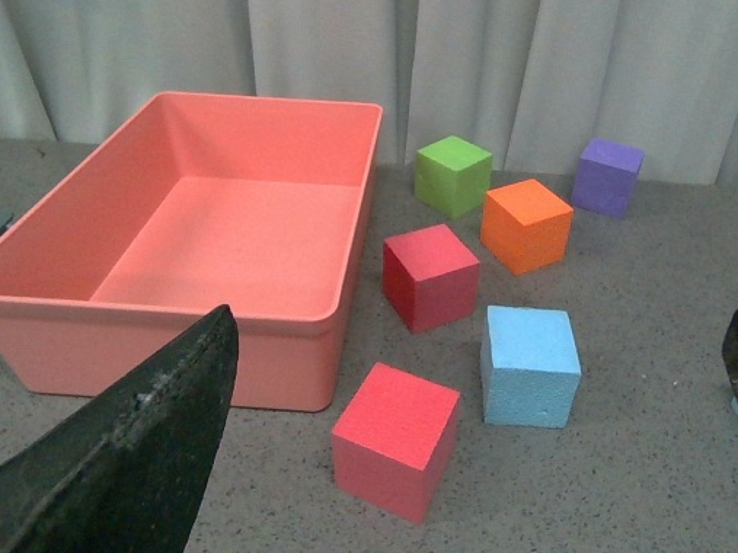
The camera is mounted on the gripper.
Operator: Horizontally speaking, is the blue block at column 532, row 370 right of the tool tip? Answer yes or no.
Robot: Yes
Operator: Along the approach direction, how far must the gripper still advance to reach the blue block at column 532, row 370? Tell me briefly.
Robot: I'd say 20.5cm.
